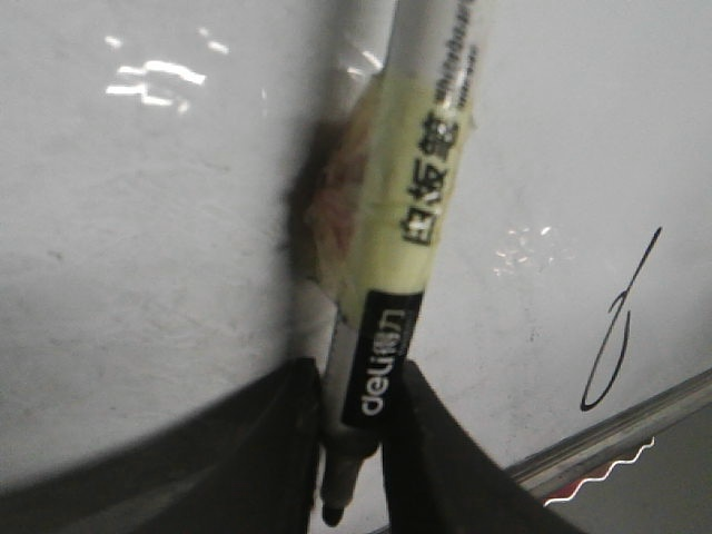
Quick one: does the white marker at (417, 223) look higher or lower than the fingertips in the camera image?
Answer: higher
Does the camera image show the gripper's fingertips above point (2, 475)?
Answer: yes
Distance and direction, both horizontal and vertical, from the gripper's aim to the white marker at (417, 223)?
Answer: 1.0 centimeters right, 4.5 centimeters up
